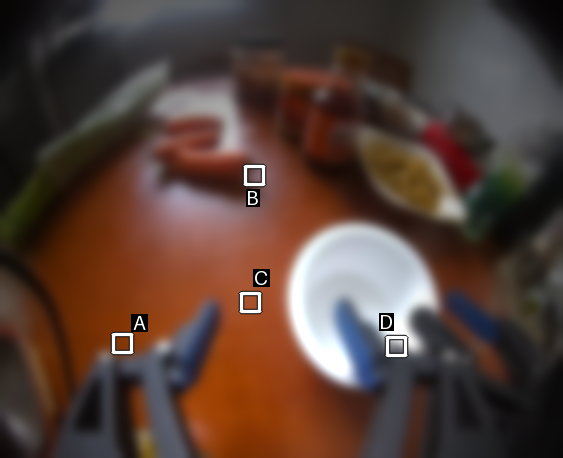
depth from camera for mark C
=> 169 mm
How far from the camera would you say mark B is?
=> 241 mm
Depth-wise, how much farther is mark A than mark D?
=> 63 mm
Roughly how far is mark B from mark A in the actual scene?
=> 222 mm
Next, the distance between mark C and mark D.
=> 121 mm
